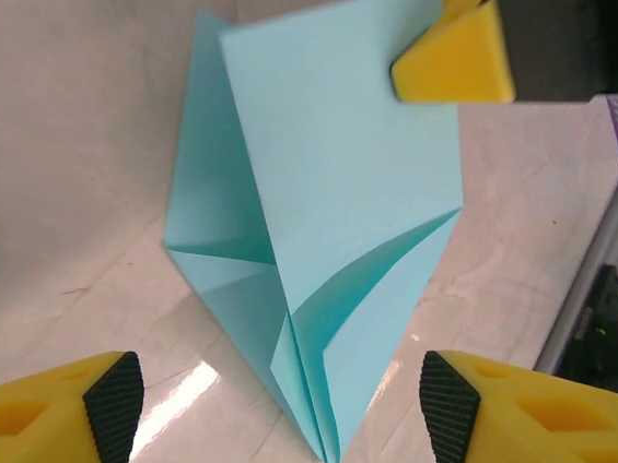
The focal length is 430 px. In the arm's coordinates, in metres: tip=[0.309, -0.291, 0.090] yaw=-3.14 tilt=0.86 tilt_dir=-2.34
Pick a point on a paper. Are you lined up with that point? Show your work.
Paper: at (316, 199)
Where the gripper would land, going straight down: (141, 330)
Gap right in the picture ≈ 0.042 m
Gap up in the picture ≈ 0.046 m
Picture right, in the arm's axes = (cos(yaw), sin(yaw)) = (cos(-3.14), sin(-3.14)) = (-1.000, -0.002)
Picture up, in the arm's axes = (-sin(yaw), cos(yaw)) = (0.002, -1.000)
Move = gap right * picture right + gap up * picture up = 0.042 * (-1.000, -0.002) + 0.046 * (0.002, -1.000) = (-0.042, -0.046) m
Goal = tip + move = (0.309, -0.291) + (-0.042, -0.046) = (0.267, -0.337) m
Length of the move = sqrt((-0.042)^2 + (-0.046)^2) = 0.062 m
Lined up (within 0.02 m)? 0.062 >= 0.02, so no
